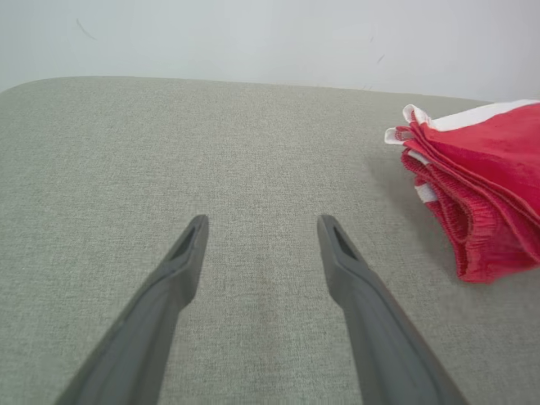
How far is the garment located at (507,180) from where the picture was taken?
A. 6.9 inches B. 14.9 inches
A

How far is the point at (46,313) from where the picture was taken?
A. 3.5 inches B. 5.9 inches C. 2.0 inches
B

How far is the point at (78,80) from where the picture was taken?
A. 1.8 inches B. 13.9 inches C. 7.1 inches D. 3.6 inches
B

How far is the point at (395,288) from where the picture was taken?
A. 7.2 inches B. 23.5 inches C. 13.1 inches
A

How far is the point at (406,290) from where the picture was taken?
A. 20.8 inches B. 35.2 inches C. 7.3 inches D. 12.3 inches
C

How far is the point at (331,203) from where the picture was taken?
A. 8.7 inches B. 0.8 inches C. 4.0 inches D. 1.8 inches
A

